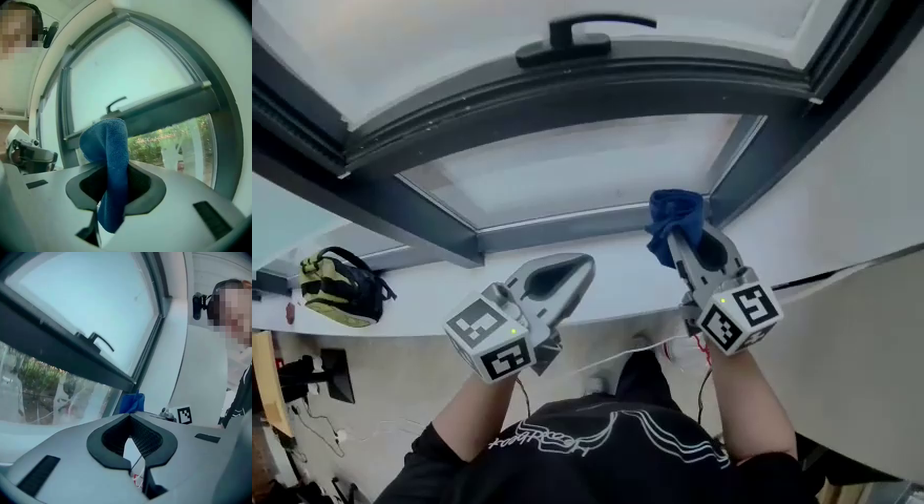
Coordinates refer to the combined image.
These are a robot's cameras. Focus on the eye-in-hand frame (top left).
Q: distance from camera to the blue cloth seen at <108, 143> (inches)?
A: 3.7 in.
Q: distance from camera to point <136, 77> (inches)?
A: 12.3 in.
Q: distance from camera to point <180, 90> (inches)?
A: 8.5 in.
Q: distance from camera to point <109, 63> (inches)?
A: 14.9 in.
Q: distance from camera to point <150, 110> (inches)?
A: 10.0 in.
Q: distance from camera to point <122, 180> (inches)?
A: 3.2 in.
Q: does point <131, 122> sit further than 20 in away from the lens
(Y/N)
A: N.
Q: Give the depth of point <138, 56> relative to the camera. Give it in inches.
A: 12.1 in.
